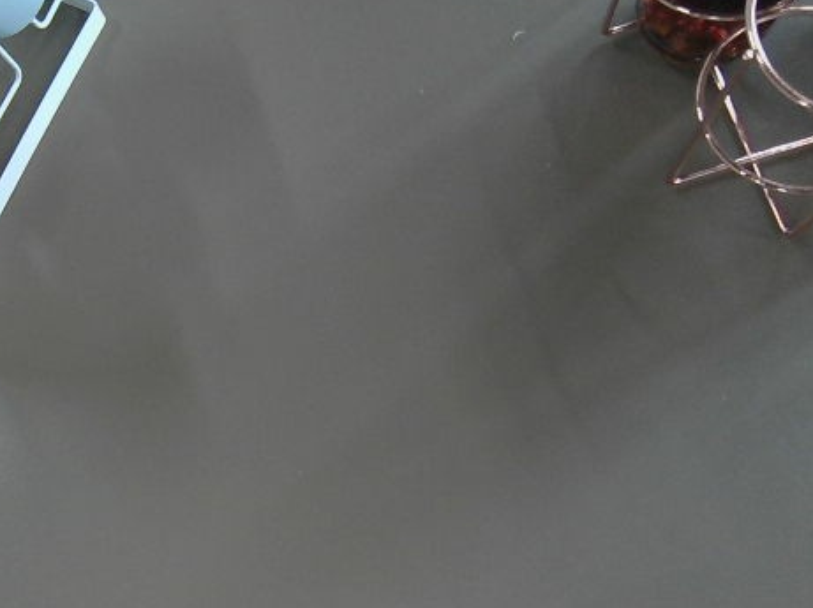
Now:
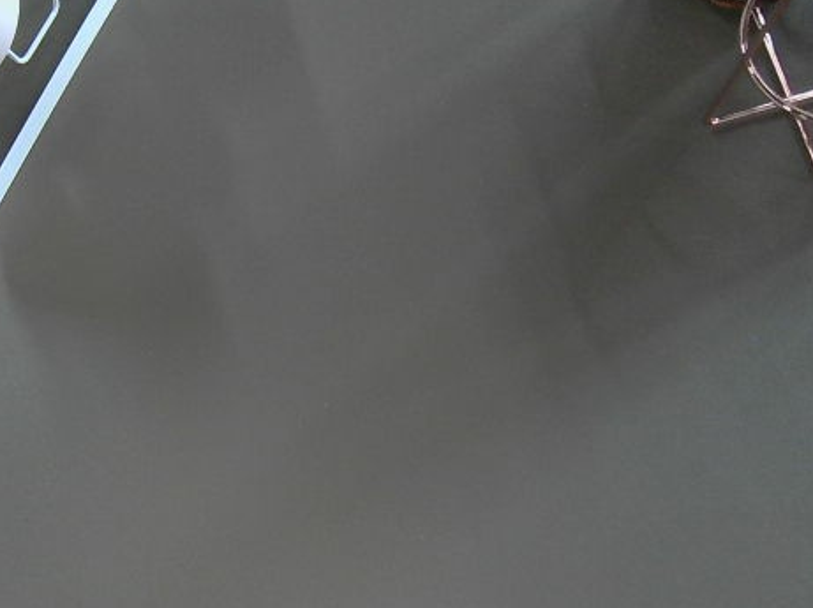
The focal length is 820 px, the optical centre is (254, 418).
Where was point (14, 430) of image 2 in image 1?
out of view
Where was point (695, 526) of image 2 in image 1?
[670, 591]
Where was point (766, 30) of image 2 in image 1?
[726, 92]
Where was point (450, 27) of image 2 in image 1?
[412, 89]
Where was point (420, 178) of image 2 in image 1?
[386, 243]
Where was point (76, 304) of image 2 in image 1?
[47, 375]
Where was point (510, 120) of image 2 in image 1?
[474, 182]
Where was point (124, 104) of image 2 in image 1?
[90, 172]
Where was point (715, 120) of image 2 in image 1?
[677, 180]
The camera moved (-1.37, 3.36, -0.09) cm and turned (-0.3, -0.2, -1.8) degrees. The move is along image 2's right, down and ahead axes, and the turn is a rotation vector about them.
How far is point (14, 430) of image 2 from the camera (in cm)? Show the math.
Match in image 1: out of view, so can't triangulate
Depth ≈ 45.0 cm
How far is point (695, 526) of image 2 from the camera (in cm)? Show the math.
Match in image 1: (670, 591)
Lens distortion: small
Without the rotation = (670, 591) rotated by (0.3, 0.2, 1.8) degrees = (668, 600)
Shift in y = 600 - 526 = 74 px
Pixels from centre = 600 - 418 = 182 px
Depth = (focal length × move down - pixels from centre × move ahead) / shift = (820 × 3.36 - 182 × (-0.09)) / 74 = (2755.2 - (-16.38)) / 74 = 2771.58 / 74 = 37.5 cm
